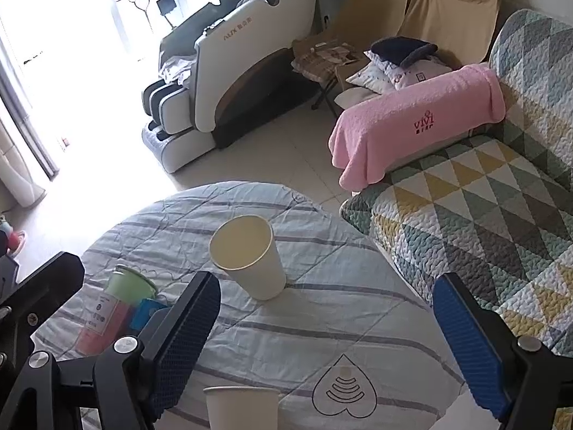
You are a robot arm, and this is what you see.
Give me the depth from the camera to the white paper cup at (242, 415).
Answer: roughly 237mm
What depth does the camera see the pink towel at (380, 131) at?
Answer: roughly 904mm
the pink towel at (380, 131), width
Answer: roughly 196mm
